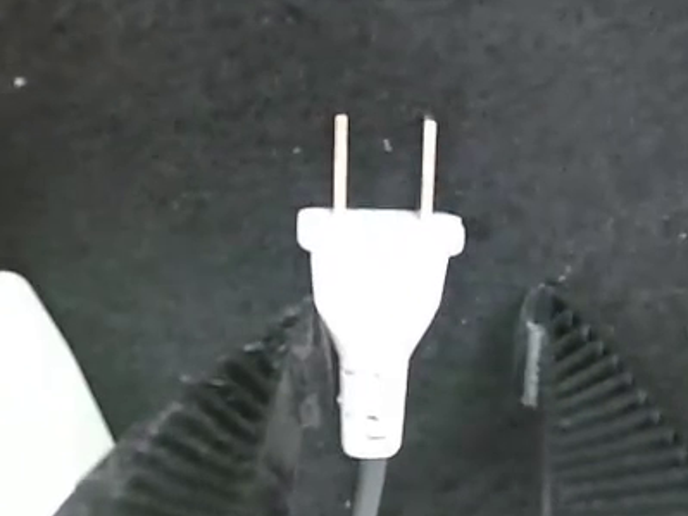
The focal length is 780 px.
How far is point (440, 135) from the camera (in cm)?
11.7
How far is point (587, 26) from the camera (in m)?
0.11
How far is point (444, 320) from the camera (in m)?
0.13
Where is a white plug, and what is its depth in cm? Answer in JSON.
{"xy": [378, 258], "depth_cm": 11.2}
